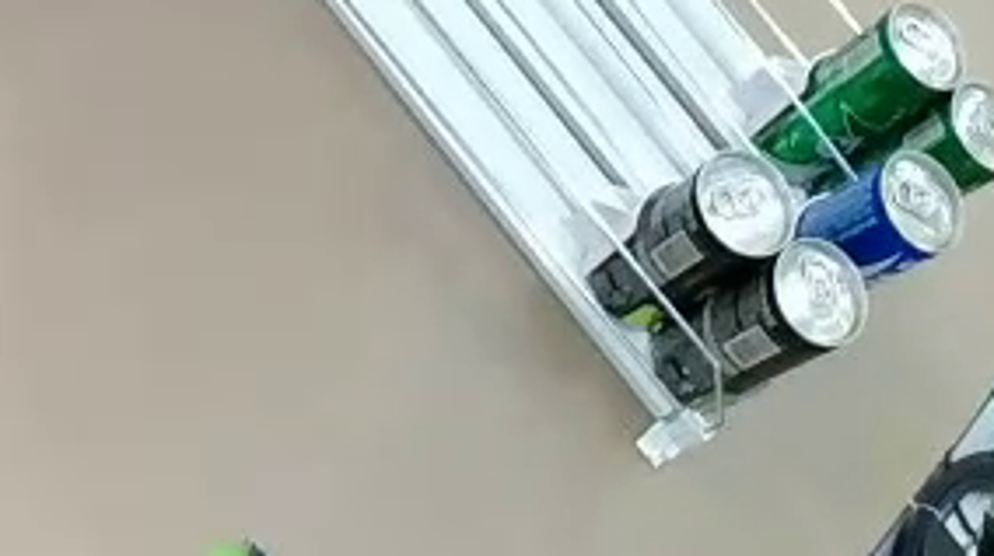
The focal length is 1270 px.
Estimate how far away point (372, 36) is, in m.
0.648
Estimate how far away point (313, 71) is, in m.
0.635
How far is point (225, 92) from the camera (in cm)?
61.2
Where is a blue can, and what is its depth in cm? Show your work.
Pixel: (897, 211)
Edge pixels: (856, 175), (910, 264)
Apparent size = sqrt((910 - 856)^2 + (264 - 175)^2) = 104 px
Physical size ≈ 5.0 cm
Distance = focal length * physical size / apparent size = 1270 * 5.0 / 104 = 61.1 cm
